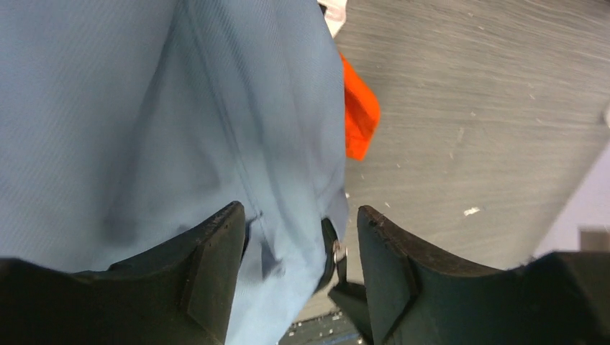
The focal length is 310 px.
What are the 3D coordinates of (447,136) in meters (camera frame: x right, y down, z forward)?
(0.156, -0.042, 0.339)

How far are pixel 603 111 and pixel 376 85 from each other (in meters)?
0.425

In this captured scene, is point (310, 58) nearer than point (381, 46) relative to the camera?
Yes

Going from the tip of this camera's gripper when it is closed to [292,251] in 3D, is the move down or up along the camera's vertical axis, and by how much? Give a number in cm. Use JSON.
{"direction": "down", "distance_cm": 3.1}

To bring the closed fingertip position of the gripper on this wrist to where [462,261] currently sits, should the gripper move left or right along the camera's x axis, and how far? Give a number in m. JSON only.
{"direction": "right", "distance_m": 0.043}

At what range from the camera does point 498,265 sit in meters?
0.579

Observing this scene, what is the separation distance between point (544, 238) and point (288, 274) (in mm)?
636

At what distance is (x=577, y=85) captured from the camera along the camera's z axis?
0.397 metres

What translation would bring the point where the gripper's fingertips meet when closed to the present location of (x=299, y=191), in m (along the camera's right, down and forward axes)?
(0.000, -0.008, 0.028)

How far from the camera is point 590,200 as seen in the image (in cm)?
55.2

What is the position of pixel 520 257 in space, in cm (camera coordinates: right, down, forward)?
(42.7, 16.4, 60.8)

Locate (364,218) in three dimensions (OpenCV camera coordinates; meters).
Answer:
(0.024, 0.018, 0.127)

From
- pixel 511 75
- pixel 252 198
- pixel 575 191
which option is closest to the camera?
pixel 252 198

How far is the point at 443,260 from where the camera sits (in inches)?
3.11

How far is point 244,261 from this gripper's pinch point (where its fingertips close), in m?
0.058

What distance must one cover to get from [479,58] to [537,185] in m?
0.298

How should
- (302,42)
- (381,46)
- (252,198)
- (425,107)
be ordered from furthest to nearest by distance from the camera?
(425,107)
(381,46)
(252,198)
(302,42)

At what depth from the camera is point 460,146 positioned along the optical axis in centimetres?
35.8

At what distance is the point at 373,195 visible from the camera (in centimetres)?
33.7

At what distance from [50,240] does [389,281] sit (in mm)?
143

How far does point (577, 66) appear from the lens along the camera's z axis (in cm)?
37.5

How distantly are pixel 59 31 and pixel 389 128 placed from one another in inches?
9.97

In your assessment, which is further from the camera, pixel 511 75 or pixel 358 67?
pixel 511 75

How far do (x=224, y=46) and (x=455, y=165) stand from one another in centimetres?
32.1

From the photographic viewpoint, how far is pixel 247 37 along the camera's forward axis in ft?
0.450

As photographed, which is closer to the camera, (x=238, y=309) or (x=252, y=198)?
(x=252, y=198)

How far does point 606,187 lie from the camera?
0.535 meters
